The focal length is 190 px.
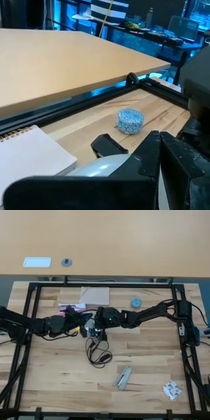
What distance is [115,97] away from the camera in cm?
58.8

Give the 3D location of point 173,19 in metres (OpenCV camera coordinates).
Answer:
(1.019, -1.279, 2.686)

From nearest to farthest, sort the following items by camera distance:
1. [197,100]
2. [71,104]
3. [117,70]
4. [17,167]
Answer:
[197,100] → [17,167] → [71,104] → [117,70]

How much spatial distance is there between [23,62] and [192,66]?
62.2cm

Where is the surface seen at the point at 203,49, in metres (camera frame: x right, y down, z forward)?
(0.094, -0.053, 0.169)

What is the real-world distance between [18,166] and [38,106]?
19.6cm

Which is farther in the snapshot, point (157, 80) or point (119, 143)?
point (157, 80)

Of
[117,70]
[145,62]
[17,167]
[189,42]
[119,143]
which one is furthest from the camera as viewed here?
[189,42]

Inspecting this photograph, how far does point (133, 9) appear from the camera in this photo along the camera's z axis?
254.6 centimetres

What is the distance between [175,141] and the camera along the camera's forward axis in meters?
0.085

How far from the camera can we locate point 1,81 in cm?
52.7

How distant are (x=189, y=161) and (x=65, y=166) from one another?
28.5 cm

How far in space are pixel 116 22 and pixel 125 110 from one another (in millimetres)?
2069

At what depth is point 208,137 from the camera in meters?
0.185

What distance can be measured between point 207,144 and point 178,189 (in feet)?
0.470

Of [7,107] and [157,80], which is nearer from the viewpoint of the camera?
[7,107]

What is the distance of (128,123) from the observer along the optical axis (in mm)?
421

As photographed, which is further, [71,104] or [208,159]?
[71,104]

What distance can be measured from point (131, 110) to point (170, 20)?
111.68 inches

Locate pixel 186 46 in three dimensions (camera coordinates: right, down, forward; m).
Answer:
(0.871, -0.626, 1.912)

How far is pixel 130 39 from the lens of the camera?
9.167ft

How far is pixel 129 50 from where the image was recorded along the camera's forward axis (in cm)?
111.3

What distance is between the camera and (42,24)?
3.883 metres
